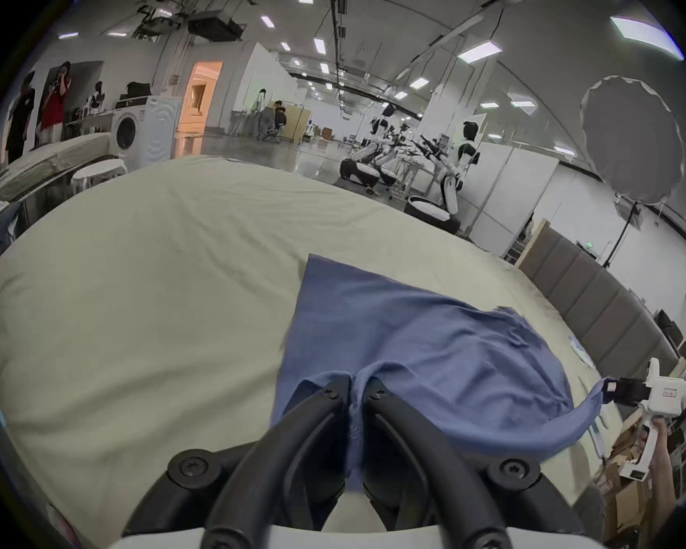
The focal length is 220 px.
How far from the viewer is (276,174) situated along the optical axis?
0.831 m

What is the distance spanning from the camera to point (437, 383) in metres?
0.221

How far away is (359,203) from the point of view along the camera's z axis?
2.745 feet

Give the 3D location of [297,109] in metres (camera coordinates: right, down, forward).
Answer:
(-1.482, -5.198, 5.689)

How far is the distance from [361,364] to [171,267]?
0.964 ft

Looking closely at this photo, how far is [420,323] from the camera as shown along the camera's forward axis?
1.090ft

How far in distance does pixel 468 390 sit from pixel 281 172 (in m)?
0.989

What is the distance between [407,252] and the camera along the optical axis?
58.8 cm

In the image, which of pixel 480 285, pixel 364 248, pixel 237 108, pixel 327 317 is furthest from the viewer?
pixel 237 108

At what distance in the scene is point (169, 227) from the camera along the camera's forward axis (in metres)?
0.332

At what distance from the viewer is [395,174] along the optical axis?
4832 millimetres

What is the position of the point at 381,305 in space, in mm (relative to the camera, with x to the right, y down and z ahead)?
(57, 47, 330)

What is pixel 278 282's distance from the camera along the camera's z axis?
0.317 metres

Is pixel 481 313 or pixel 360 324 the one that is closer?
pixel 360 324

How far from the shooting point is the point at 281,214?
516mm

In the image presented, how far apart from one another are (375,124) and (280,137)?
4.029m

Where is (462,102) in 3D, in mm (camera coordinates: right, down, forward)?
(3131, -4722, 4212)

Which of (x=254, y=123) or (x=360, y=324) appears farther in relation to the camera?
(x=254, y=123)

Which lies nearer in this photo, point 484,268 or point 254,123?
point 484,268

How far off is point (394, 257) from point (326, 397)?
0.473 metres

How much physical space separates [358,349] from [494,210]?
355.8cm

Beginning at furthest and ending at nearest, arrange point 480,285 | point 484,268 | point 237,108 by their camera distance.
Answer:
point 237,108, point 484,268, point 480,285

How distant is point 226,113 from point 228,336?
7573mm
